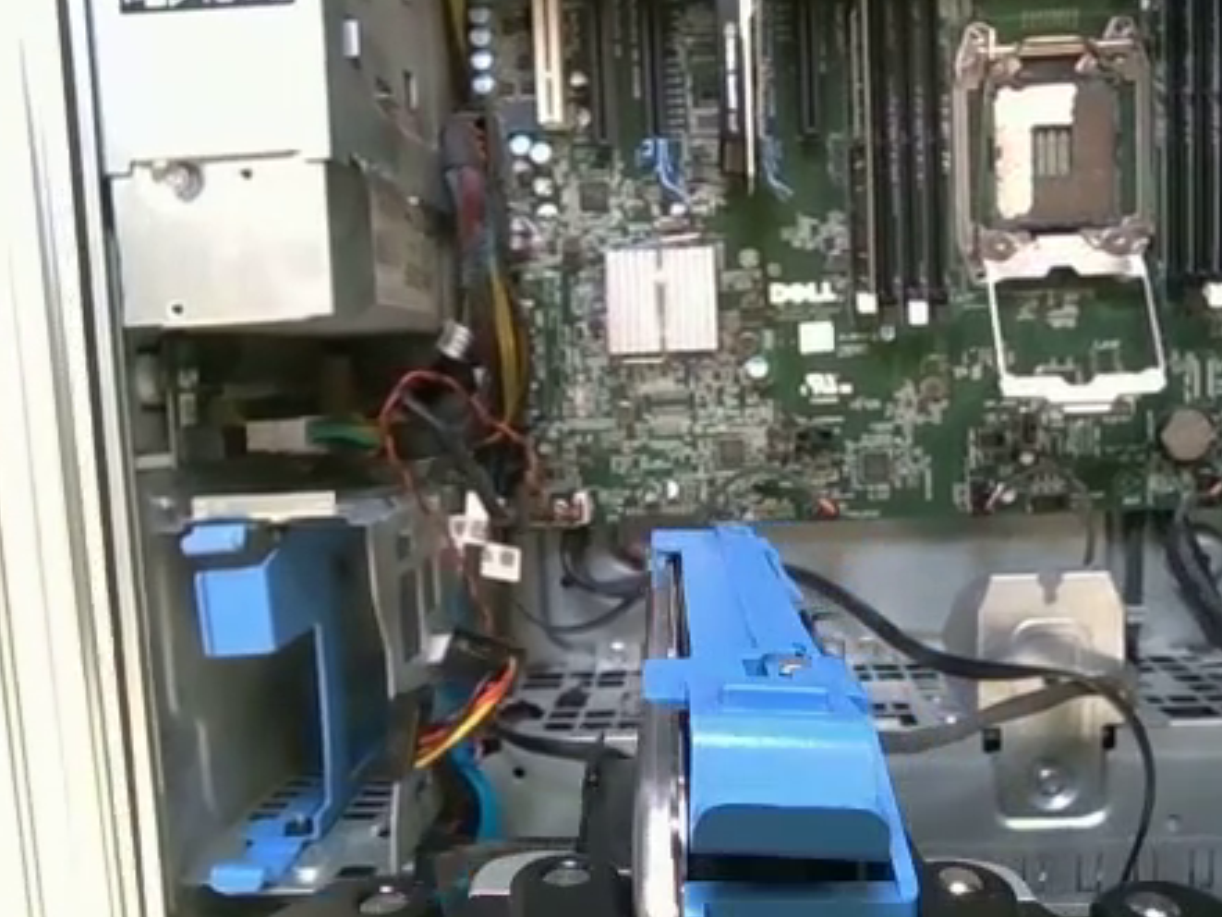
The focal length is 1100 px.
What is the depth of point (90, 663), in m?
0.503
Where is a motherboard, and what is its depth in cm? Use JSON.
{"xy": [882, 101], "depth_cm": 43.2}
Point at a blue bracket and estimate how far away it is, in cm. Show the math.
Pixel: (802, 874)
Endpoints: (687, 820), (894, 799)
Apparent span = sqrt((894 - 687)**2 + (820 - 799)**2) = 208 px
True span ~ 1.9 cm
Distance = focal length * true span / apparent span = 1100 * 1.9 / 208 = 10.0 cm
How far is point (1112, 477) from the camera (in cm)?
45.0
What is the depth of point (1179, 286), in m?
0.438
